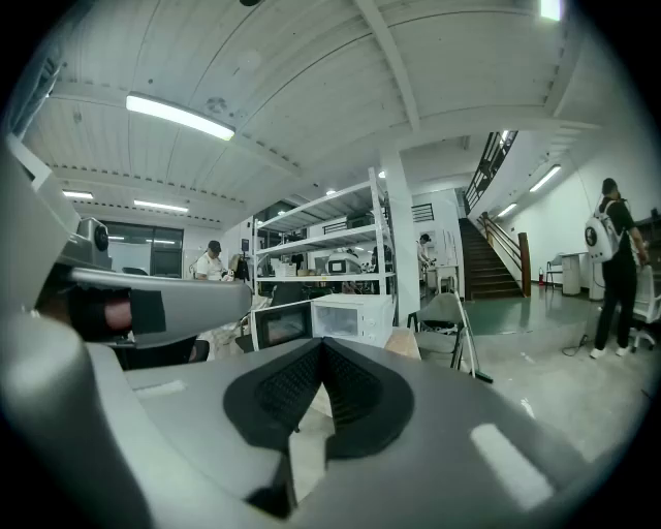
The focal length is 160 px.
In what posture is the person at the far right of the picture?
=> Standing upright
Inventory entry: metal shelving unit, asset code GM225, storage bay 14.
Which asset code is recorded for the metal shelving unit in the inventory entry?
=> The recorded asset code is GM225.
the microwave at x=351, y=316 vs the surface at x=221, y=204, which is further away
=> The surface at x=221, y=204
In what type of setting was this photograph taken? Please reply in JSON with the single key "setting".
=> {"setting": "indoor workshop or laboratory"}
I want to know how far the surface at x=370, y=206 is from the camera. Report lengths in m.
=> 1.83 meters
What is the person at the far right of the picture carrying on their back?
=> The person is carrying a predominantly white backpack.
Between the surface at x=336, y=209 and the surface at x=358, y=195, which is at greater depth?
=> The surface at x=336, y=209
